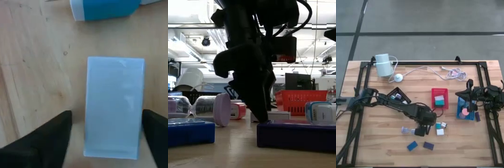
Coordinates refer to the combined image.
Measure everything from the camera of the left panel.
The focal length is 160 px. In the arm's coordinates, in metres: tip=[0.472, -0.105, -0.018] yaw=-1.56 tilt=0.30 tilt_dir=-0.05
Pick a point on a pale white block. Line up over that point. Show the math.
Pale white block: pixel (114, 106)
Spot straight below the gripper: (108, 115)
Offset right in the image: about 0.001 m
Offset up in the image: about 0.010 m
Image right, in the arm's axes = (cos(yaw), sin(yaw)) = (cos(-1.56), sin(-1.56)) = (0.011, -1.000)
Image up, in the arm's axes = (-sin(yaw), cos(yaw)) = (1.000, 0.011)
Move = offset right * image right + offset up * image up = 0.001 * (0.011, -1.000) + 0.010 * (1.000, 0.011) = (0.010, -0.001) m
Goal = tip + move = (0.472, -0.105) + (0.010, -0.001) = (0.482, -0.106) m
Length of the move = sqrt(0.010^2 + (-0.001)^2) = 0.010 m
Lined up already (within 0.02 m)? 0.010 < 0.02, so yes
